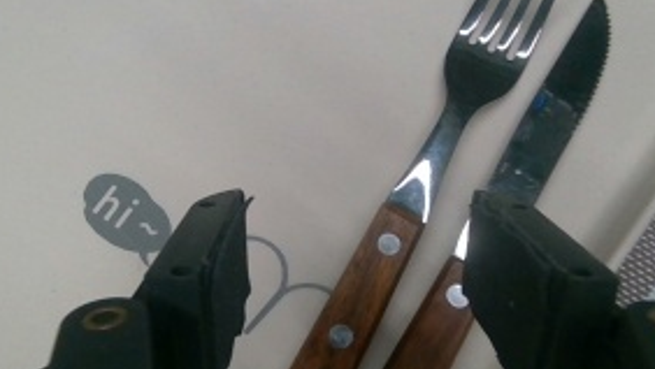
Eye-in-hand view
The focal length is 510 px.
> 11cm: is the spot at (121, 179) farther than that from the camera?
yes
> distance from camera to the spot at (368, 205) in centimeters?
14.6cm
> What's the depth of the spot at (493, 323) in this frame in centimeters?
9.0cm
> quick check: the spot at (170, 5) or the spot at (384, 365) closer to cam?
the spot at (384, 365)
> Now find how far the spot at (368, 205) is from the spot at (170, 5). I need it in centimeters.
9.9cm
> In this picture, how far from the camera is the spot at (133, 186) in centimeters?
15.0cm
